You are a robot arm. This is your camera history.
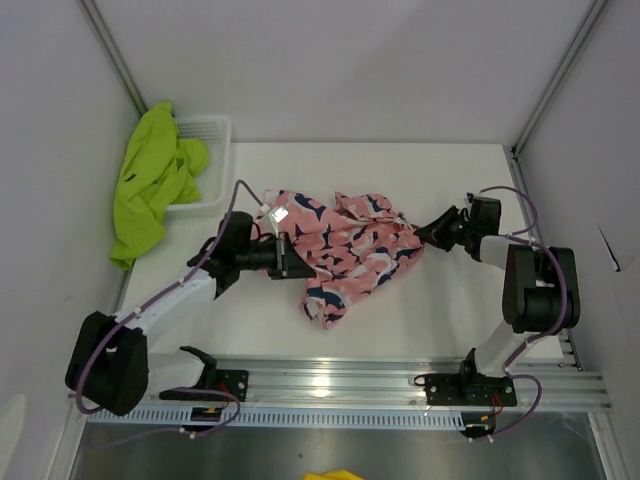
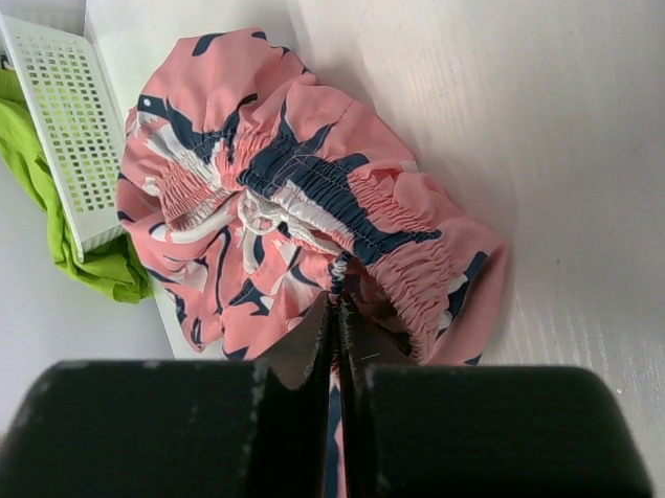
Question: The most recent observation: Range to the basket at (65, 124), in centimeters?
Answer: 56.2 cm

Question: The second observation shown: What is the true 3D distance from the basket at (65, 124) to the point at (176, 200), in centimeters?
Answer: 43.3 cm

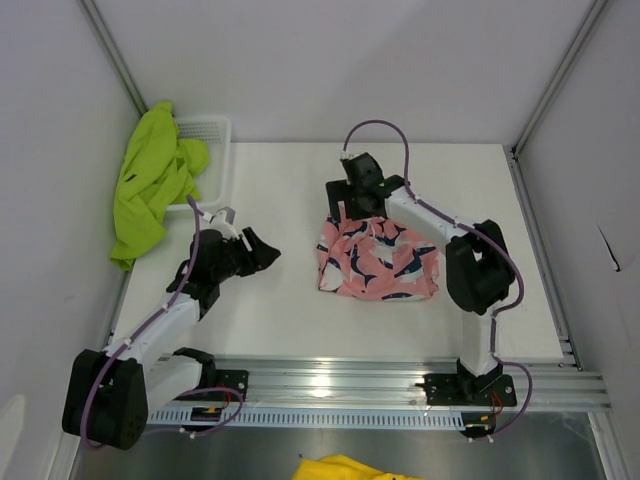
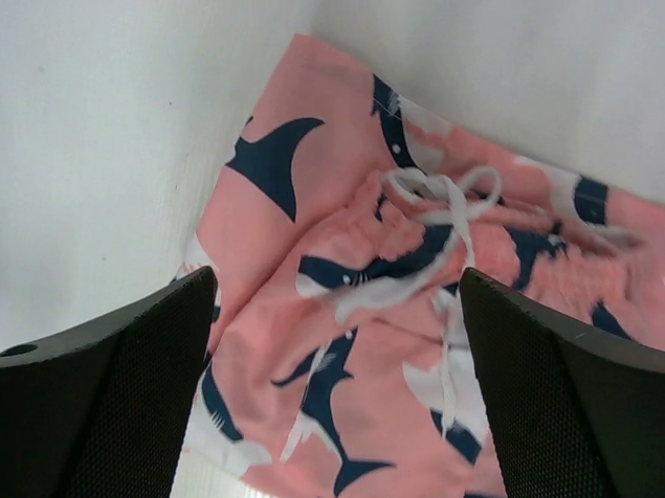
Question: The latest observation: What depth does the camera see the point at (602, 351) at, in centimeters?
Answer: 7.1 cm

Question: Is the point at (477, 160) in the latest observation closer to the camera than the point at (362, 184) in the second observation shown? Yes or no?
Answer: No

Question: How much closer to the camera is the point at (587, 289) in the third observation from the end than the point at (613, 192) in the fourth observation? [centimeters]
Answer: 6.0 cm

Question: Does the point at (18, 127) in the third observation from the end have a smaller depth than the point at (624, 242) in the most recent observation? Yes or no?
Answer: No

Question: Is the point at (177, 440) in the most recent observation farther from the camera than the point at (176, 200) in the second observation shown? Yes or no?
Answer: No

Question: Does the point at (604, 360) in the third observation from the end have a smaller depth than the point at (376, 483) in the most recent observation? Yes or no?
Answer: Yes

